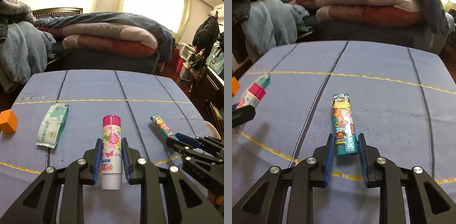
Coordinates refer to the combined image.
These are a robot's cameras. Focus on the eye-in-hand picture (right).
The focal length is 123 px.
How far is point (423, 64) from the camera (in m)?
0.22
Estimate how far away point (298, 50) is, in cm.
30.7
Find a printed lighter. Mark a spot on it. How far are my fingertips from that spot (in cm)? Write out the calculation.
Where the fingertips would meet: pixel (346, 139), depth: about 12.9 cm
Printed lighter: pixel (344, 124), depth: about 12.7 cm
Ahead = object depth - fingertip depth = 12.7 - 12.9 = -0.2 cm
Right of the fingertips: about -0.2 cm
Down from the fingertips: about -1.7 cm
Total distance = sqrt(ahead^2 + right^2 + down^2) = sqrt((-0.2)^2 + (-0.2)^2 + (-1.7)^2) = 1.7 cm
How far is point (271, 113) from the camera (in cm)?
17.3
